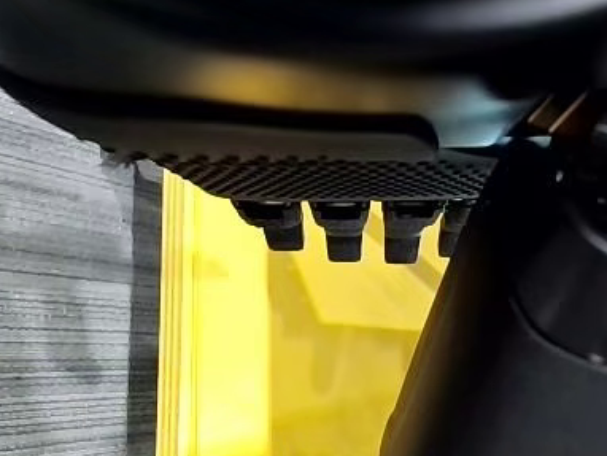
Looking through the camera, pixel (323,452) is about 18.6 inches away.
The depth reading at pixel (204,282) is 17.3 inches.
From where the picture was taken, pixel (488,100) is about 2.1 inches away.
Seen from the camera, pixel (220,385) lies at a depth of 16.8 inches.
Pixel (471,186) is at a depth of 3.4 inches.
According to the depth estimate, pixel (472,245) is 2.2 inches from the camera.
